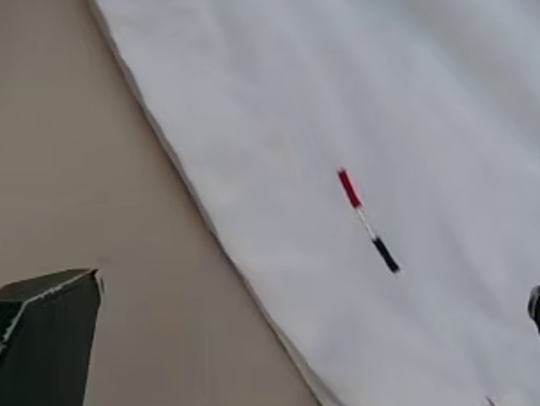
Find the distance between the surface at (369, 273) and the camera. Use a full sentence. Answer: The surface at (369, 273) appears at a camera distance of 8.0 in.
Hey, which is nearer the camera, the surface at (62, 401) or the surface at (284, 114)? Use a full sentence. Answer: In this photo, of the surface at (62, 401) and the surface at (284, 114), the one closer to the camera is the surface at (62, 401).
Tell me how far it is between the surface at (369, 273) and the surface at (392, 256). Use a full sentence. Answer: From the surface at (369, 273) to the surface at (392, 256) it is 0.4 in.
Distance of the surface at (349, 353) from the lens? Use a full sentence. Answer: Looking through the camera, the surface at (349, 353) is about 7.8 in away.
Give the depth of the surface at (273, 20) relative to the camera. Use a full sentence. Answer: Relative to the camera, the surface at (273, 20) sits at a depth of 8.0 in.
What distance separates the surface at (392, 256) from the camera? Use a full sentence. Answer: From where the picture was taken, the surface at (392, 256) is about 8.2 in away.
